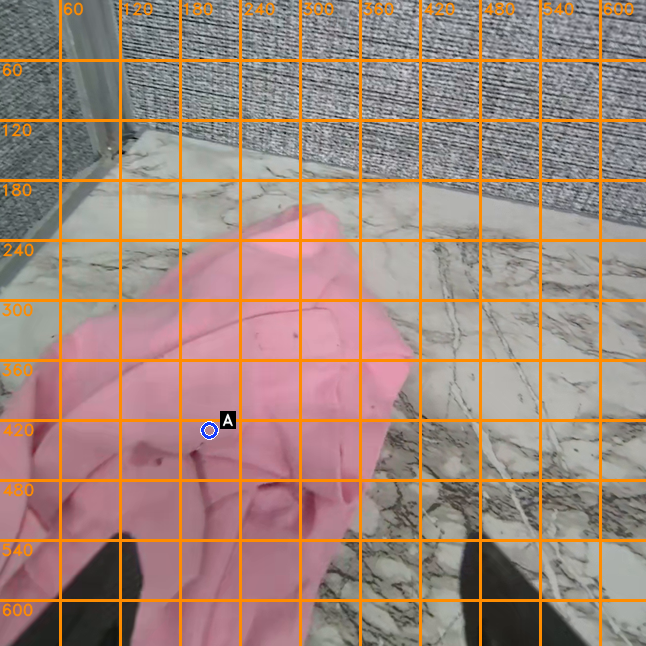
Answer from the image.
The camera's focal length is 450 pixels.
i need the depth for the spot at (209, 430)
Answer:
approximately 23.5 centimeters
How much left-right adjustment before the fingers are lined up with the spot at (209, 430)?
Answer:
left 4.0 centimeters
